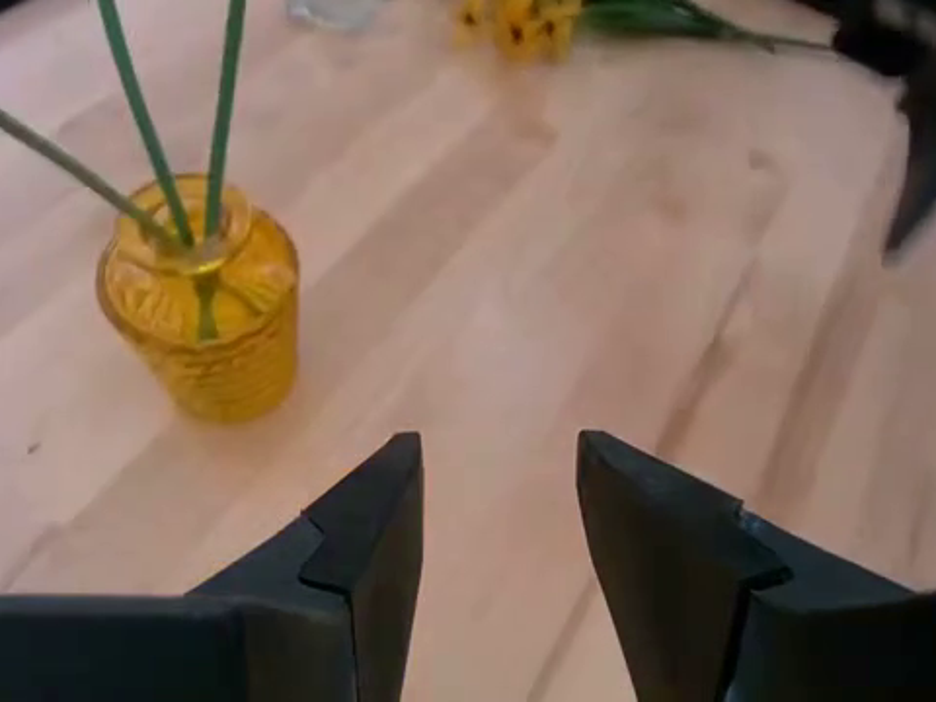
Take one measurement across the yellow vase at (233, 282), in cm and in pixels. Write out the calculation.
True span ≈ 6.8 cm
Edges: (142, 357), (287, 238)
Span in the image = √((287 − 142)² + (357 − 238)²) = 188 px
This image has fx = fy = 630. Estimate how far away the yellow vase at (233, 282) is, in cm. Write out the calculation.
Depth = focal length × true span / span in the image = 630 × 6.8 / 188 = 22.8 cm
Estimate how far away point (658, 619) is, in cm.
7.5
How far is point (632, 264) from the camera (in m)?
0.359
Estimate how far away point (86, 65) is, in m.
0.394
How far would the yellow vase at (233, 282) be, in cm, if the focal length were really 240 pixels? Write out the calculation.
Depth = focal length × true span / span in the image = 240 × 6.8 / 188 = 8.7 cm
